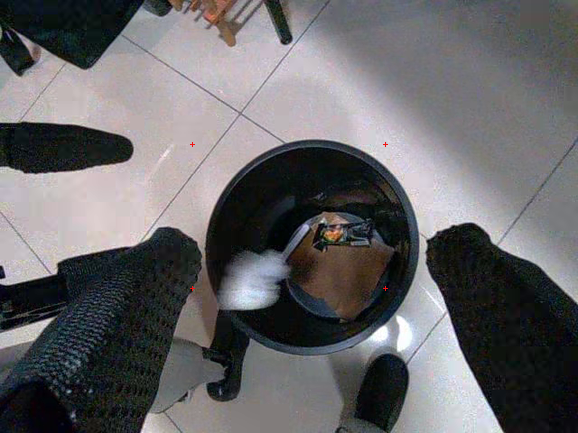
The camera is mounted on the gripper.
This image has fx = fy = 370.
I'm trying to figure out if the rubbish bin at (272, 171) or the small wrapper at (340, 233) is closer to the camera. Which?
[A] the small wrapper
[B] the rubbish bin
B
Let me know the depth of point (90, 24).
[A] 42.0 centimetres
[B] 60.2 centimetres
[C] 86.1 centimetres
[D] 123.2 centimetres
C
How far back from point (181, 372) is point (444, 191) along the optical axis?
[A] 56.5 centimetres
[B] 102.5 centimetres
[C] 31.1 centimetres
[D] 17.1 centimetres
D
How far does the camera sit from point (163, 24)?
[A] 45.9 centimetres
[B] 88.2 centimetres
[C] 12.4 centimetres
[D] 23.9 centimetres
B
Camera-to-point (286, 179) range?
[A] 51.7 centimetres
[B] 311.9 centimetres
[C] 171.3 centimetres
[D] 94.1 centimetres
A
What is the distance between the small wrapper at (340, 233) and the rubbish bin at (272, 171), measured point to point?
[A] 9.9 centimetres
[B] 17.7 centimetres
B
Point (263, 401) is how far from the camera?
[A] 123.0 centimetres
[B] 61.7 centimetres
B
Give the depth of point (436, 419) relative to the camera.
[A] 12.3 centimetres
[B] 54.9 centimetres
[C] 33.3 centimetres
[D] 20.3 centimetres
B
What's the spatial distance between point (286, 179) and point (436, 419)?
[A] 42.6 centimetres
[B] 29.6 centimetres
A
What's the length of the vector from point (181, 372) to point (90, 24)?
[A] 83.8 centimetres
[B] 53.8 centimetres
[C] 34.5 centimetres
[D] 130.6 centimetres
A
